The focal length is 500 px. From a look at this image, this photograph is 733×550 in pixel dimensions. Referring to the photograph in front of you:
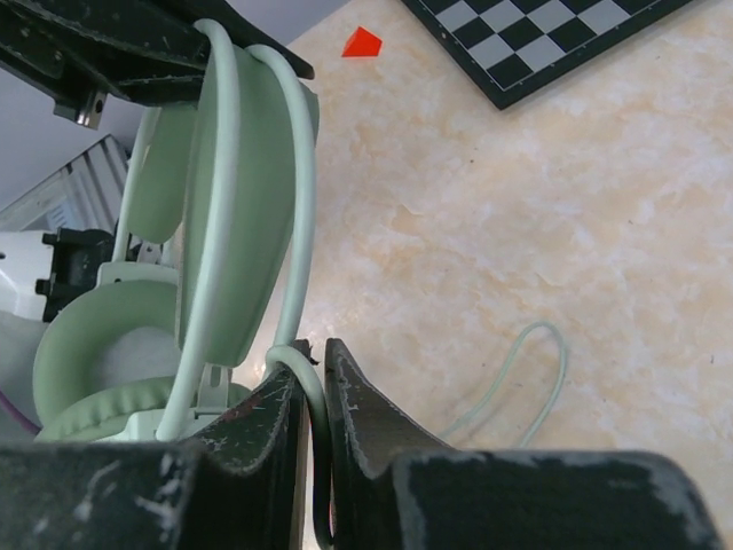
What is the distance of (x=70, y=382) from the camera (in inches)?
9.24

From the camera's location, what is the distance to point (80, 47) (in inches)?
6.65

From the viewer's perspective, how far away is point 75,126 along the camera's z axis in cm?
64.1

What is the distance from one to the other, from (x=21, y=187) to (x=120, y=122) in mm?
170

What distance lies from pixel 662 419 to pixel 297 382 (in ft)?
1.251

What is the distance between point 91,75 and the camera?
0.188m

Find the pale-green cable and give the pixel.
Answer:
(562, 364)

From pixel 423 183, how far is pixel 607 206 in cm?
17.3

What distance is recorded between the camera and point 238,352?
0.169 m

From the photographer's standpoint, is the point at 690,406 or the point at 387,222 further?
the point at 387,222

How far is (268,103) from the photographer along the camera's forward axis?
17.2 cm

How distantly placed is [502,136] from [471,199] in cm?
7.8

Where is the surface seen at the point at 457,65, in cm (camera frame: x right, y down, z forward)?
(10.2, -23.7, 56.9)

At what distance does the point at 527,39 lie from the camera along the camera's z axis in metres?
0.533

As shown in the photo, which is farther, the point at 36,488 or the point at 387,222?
the point at 387,222

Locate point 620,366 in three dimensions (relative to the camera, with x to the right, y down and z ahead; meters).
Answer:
(0.203, 0.073, 0.411)

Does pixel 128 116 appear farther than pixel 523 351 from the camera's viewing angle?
Yes

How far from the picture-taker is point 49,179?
26.51 inches
